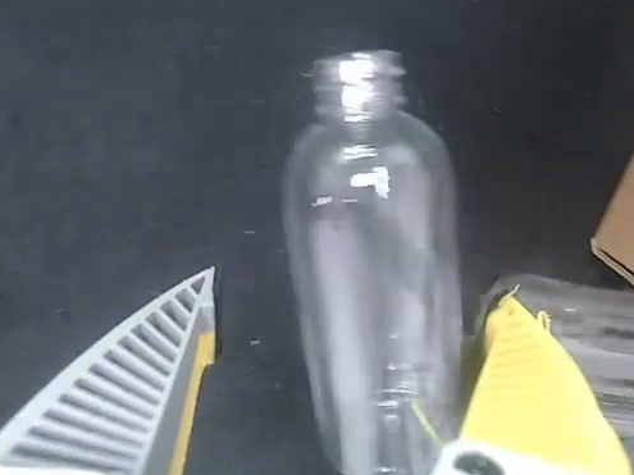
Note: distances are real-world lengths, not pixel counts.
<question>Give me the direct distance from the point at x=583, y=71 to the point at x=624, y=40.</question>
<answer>Measured point to point, the point at x=583, y=71 and the point at x=624, y=40 are 1.2 centimeters apart.</answer>
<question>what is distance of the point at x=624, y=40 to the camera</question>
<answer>In this image, the depth of the point at x=624, y=40 is roughly 15.6 centimeters.</answer>
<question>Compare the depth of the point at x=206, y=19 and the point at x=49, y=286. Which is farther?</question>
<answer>Comparing the point at x=206, y=19 with the point at x=49, y=286, the object at greater depth is the point at x=49, y=286.</answer>
